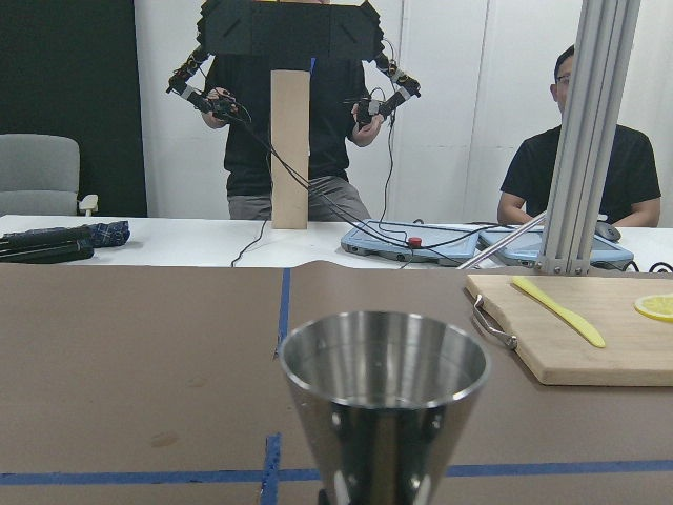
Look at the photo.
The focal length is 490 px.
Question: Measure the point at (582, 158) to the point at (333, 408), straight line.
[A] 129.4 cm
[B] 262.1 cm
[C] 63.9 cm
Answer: C

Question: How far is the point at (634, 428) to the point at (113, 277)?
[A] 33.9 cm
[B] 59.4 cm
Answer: B

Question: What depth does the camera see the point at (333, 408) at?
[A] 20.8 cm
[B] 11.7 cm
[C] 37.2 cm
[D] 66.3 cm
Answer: B

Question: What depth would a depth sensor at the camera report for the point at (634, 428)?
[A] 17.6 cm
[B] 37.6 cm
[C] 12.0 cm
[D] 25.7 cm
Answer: B

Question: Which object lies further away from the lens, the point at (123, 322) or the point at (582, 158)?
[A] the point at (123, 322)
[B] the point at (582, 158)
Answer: B

